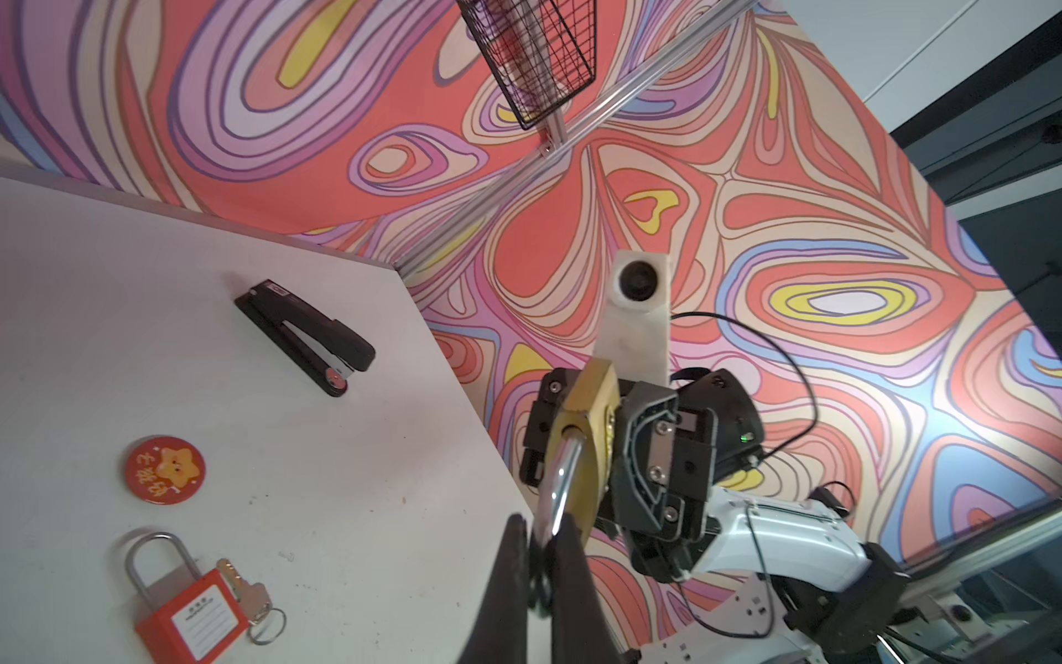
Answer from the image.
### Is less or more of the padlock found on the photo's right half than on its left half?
Less

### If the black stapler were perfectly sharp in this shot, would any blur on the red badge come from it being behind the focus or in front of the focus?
In front of the focus

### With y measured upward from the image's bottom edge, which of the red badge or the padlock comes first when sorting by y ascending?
The padlock

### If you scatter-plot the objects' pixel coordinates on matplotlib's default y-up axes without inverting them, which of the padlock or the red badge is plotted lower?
The red badge

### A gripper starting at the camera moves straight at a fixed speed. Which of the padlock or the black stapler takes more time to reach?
The black stapler

